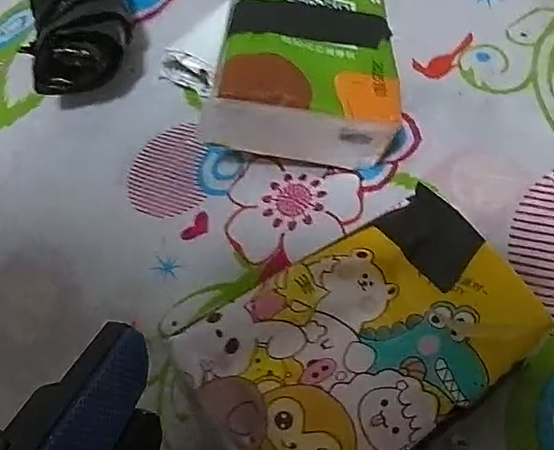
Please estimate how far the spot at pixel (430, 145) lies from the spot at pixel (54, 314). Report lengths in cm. The distance is about 13.1 cm.
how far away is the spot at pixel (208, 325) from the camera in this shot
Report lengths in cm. It's roughly 11.5 cm from the lens.
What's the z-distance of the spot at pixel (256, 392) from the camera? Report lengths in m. I'd estimate 0.105 m.
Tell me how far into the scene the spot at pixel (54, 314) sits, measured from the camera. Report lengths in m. The camera is 0.155 m from the spot at pixel (54, 314).
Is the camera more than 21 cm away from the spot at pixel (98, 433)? no
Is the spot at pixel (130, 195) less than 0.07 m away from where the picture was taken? no
